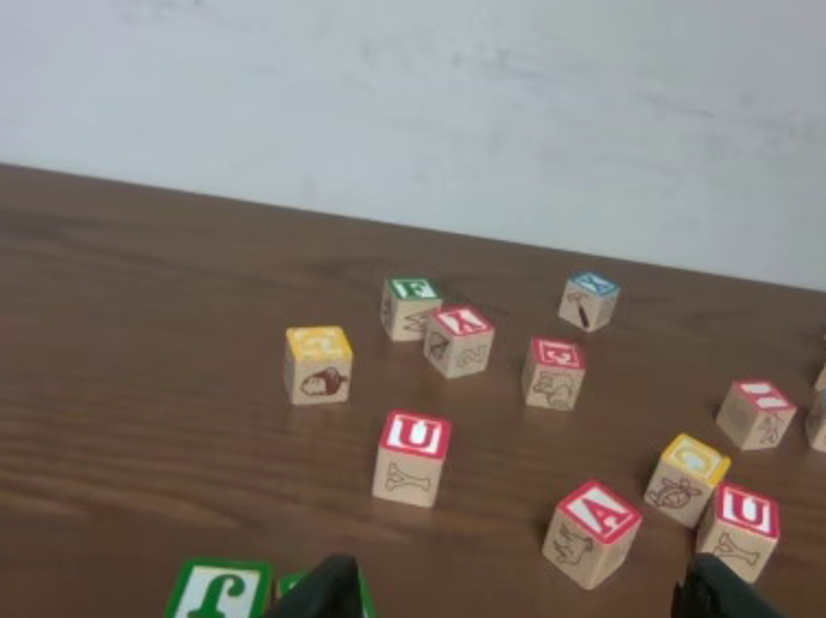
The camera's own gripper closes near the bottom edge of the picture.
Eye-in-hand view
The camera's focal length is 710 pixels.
Q1. With 7.4 cm more along my pointing direction, would I still be short of the cube @ (739, 531)? Write 1 for yes and 0 for no.
A1. 1

Q2. Which ways, and how much each, should the gripper shift so its fingertips land on the block @ (219, 597) (cm)? Number only. Count right and up and forward as positive.
A2. [-10, -11, 11]

Q3. Is it a move to the right to line the TCP up with the cube @ (739, 531)? Write 1 for yes and 0 for no.
A3. 1

